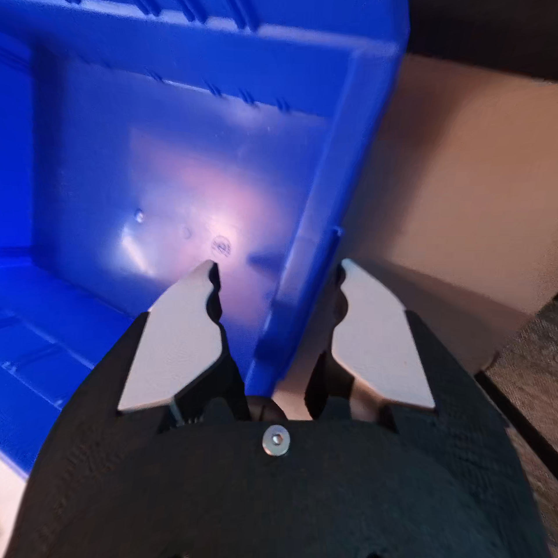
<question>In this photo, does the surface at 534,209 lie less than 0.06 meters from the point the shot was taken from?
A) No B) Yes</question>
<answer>A</answer>
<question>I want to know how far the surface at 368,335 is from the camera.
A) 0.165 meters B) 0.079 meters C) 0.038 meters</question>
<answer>B</answer>
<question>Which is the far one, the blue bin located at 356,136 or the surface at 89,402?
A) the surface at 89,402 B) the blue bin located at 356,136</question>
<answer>B</answer>
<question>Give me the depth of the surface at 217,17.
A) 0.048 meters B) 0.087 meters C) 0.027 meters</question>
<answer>B</answer>
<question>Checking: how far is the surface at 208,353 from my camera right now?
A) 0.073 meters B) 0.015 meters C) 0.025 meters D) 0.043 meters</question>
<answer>A</answer>
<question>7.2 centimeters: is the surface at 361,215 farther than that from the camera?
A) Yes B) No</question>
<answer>A</answer>
